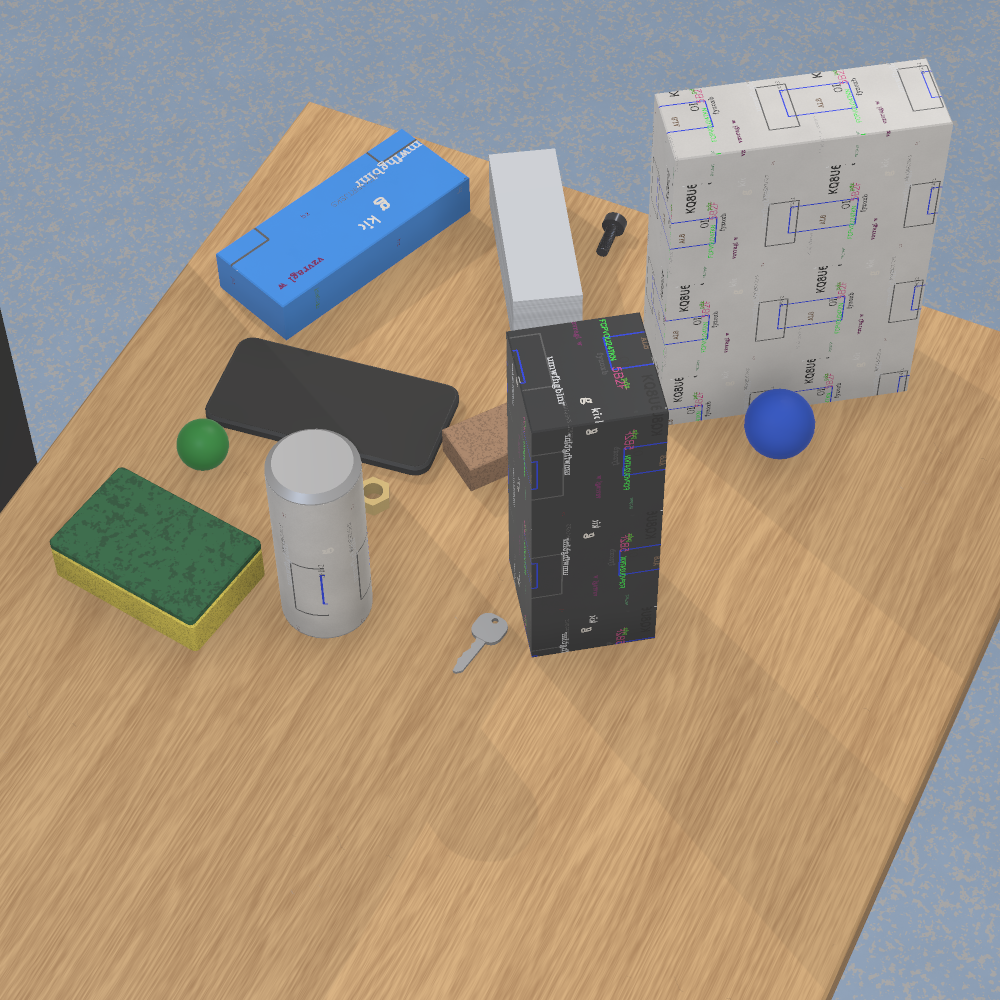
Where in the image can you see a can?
(319, 532)

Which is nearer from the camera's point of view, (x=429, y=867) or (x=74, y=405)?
(x=429, y=867)

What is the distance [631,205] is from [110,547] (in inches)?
62.77

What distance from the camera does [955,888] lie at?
2467 mm

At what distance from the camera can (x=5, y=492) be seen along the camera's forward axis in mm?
2308

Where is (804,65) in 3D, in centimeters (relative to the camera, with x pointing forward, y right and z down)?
(316.3, 36.8, -52.5)

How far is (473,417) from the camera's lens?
1589mm

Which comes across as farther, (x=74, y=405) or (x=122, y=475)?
(x=74, y=405)

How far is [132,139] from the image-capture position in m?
3.10

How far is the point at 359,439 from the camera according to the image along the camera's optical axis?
5.237 ft

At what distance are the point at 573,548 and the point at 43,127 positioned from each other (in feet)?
6.04

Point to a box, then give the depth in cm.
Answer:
(585, 482), 138.5 cm

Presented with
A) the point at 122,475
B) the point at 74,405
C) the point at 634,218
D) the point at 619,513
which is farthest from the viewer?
the point at 74,405

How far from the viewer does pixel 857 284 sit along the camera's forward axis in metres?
1.54

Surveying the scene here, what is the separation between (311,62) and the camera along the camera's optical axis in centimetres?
317.5

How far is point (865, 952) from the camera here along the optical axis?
242.7 cm

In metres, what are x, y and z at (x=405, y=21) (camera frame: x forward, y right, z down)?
(3.219, -0.116, -0.588)

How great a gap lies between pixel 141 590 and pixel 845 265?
1.471 feet

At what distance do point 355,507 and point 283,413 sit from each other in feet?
0.63
